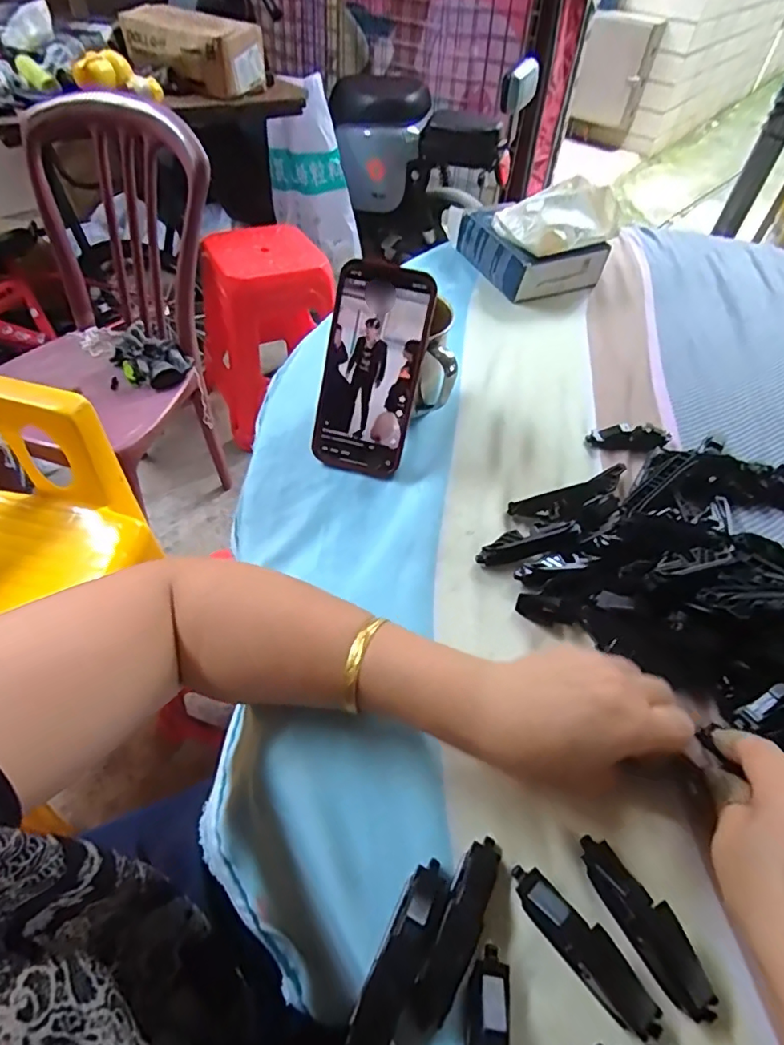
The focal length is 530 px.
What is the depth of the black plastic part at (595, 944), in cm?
25.7
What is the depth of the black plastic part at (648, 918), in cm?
26.4
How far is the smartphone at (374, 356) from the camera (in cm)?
43.0
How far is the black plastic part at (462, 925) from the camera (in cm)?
25.7
